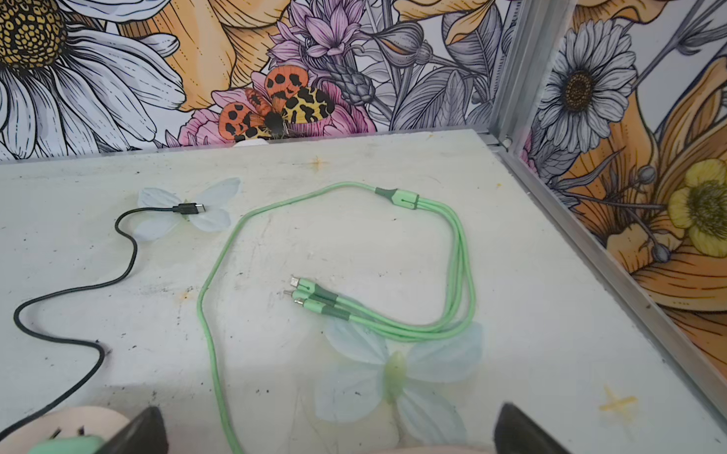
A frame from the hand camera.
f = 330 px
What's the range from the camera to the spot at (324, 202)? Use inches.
12.7 in
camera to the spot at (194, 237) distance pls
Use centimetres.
28.1 cm
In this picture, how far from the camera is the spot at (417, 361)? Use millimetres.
211 mm
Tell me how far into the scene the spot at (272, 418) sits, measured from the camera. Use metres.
0.181 m
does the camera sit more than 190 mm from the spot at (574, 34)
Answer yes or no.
Yes
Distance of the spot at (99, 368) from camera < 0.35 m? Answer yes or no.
Yes
